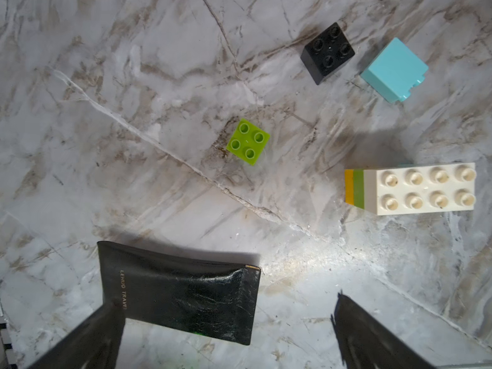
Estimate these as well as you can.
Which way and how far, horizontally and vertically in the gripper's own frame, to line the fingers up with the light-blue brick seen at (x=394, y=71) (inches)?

5.7 inches to the right; 3.5 inches up

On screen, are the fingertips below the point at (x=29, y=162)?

Yes

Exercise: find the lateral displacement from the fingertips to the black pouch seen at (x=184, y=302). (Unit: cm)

4.6 centimeters to the left

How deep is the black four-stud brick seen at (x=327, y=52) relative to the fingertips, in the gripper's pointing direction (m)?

0.153 meters

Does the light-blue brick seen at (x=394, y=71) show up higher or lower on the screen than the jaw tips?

Higher

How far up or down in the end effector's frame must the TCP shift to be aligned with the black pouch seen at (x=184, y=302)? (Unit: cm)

11.6 centimeters down

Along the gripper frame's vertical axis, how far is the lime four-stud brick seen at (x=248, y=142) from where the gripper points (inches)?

1.3 inches up

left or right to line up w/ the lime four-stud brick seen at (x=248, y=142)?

Right

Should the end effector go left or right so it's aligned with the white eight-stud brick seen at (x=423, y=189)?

Right

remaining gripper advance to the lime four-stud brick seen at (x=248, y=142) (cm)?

13.5 centimeters

